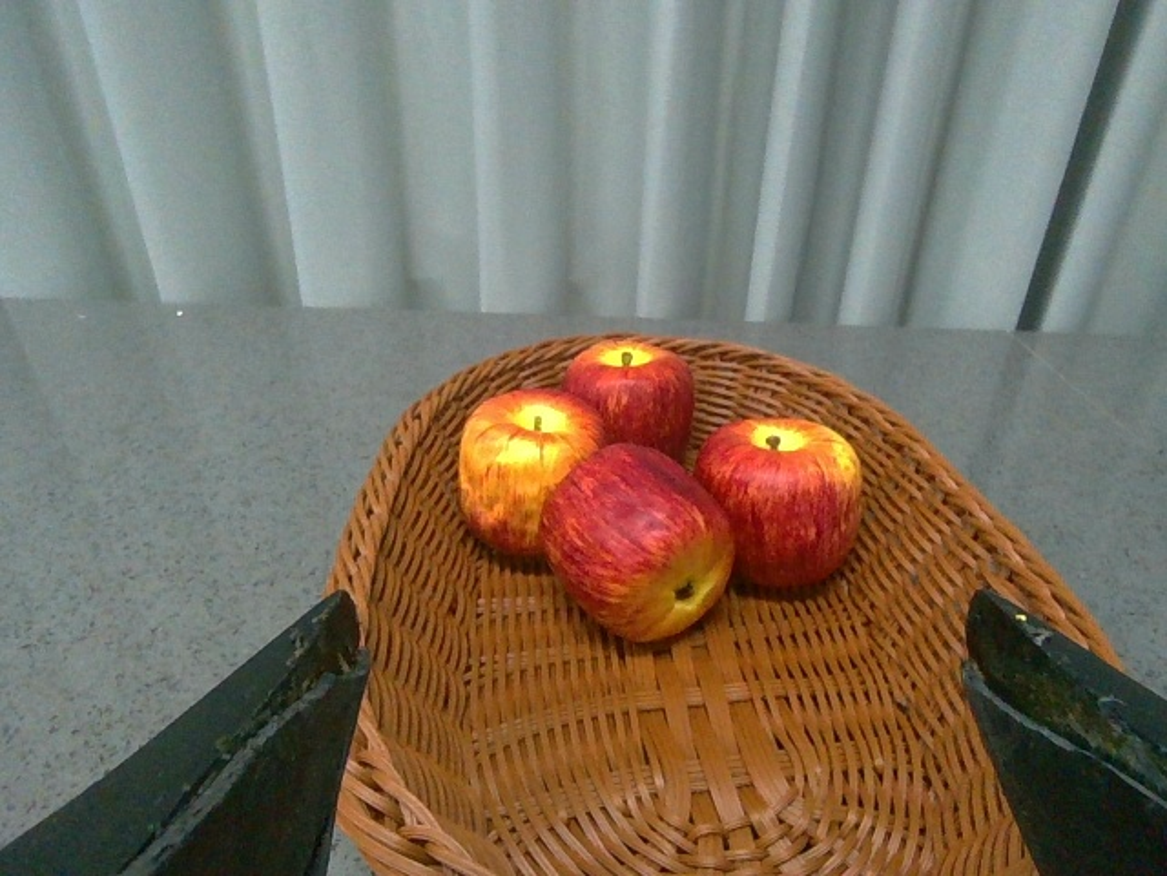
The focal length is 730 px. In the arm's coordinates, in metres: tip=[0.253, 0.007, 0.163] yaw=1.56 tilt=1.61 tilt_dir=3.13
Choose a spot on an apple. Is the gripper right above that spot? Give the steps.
Apple: pixel (639, 539)
Where the gripper would land: below the picture
Offset right in the picture ≈ 0.013 m
Offset up in the picture ≈ 0.130 m
Picture right, in the arm's axes = (cos(yaw), sin(yaw)) = (cos(1.56), sin(1.56)) = (0.011, 1.000)
Picture up, in the arm's axes = (-sin(yaw), cos(yaw)) = (-1.000, 0.011)
Move = offset right · picture right + offset up · picture up = 0.013 · (0.011, 1.000) + 0.130 · (-1.000, 0.011) = (-0.130, 0.014) m
Target = tip + move = (0.253, 0.007) + (-0.130, 0.014) = (0.123, 0.021) m
Distance to move = √((-0.130)² + 0.014²) = 0.131 m
Lined up (within 0.02 m)? 0.131 ≥ 0.02, so no
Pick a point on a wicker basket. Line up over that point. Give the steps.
Wicker basket: pixel (795, 738)
Where the gripper would land: below the picture
Offset right in the picture ≈ 0.068 m
Offset up in the picture ≈ 0.095 m
Picture right, in the arm's axes = (cos(yaw), sin(yaw)) = (cos(1.56), sin(1.56)) = (0.011, 1.000)
Picture up, in the arm's axes = (-sin(yaw), cos(yaw)) = (-1.000, 0.011)
Move = offset right · picture right + offset up · picture up = 0.068 · (0.011, 1.000) + 0.095 · (-1.000, 0.011) = (-0.094, 0.069) m
Target = tip + move = (0.253, 0.007) + (-0.094, 0.069) = (0.159, 0.076) m
Distance to move = √((-0.094)² + 0.069²) = 0.117 m
Lined up to begin with (within 0.02 m)? 0.117 ≥ 0.02, so no
